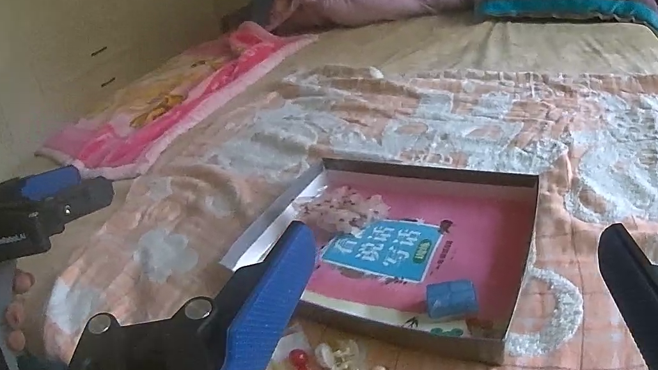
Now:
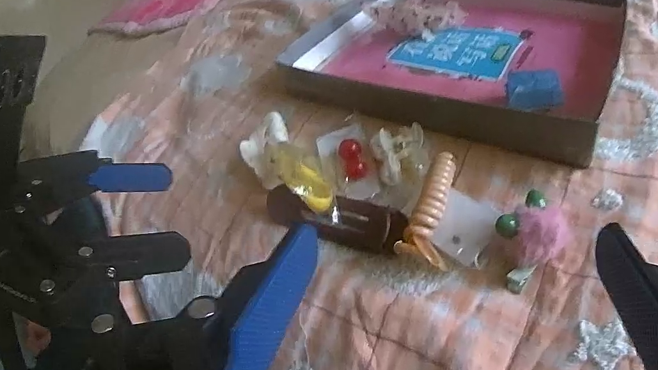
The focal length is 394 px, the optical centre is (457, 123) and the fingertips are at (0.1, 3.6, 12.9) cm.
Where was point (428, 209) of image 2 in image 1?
out of view
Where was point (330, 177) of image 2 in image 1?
out of view
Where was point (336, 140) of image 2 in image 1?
[285, 349]
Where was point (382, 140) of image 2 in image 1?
[324, 353]
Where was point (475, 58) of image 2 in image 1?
[399, 258]
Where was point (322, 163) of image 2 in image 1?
[277, 368]
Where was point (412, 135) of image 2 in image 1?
[349, 350]
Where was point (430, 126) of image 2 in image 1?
[364, 333]
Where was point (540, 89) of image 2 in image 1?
[456, 302]
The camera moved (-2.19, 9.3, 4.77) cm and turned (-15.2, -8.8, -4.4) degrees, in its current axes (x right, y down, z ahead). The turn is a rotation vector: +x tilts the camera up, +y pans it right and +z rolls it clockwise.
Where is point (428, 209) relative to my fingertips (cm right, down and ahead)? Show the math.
Match in image 1: out of view, so can't triangulate
Estimated depth ~ 22.9 cm
Right of the camera = (x - centre x) * depth / focal length = (428 - 457) * 22.9 / 394 = -1.7 cm
Down from the camera = (y - centre y) * depth / focal length = (209 - 123) * 22.9 / 394 = 5.0 cm
From the fingertips = (right, down, depth) - fingertips = (-1.7, 5.0, 22.9) - (0.1, 3.6, 12.9) = (-1.8, 1.4, 10.0) cm
Between the fingers? no
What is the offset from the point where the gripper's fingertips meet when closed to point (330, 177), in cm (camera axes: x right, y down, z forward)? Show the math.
Match in image 1: out of view, so can't triangulate
Estimated depth ~ 28.6 cm
Right of the camera ~ -9.6 cm
Down from the camera ~ 4.1 cm
From the fingertips = (right, down, depth) - fingertips = (-9.6, 4.1, 28.6) - (0.1, 3.6, 12.9) = (-9.7, 0.5, 15.7) cm
Between the fingers? no
